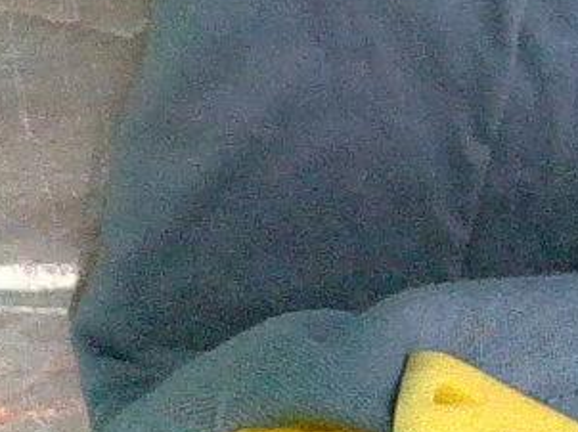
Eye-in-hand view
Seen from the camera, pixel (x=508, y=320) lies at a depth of 11.9 centimetres.
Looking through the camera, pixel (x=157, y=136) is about 17.7 centimetres away.
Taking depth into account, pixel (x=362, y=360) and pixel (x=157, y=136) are 10.0 centimetres apart.
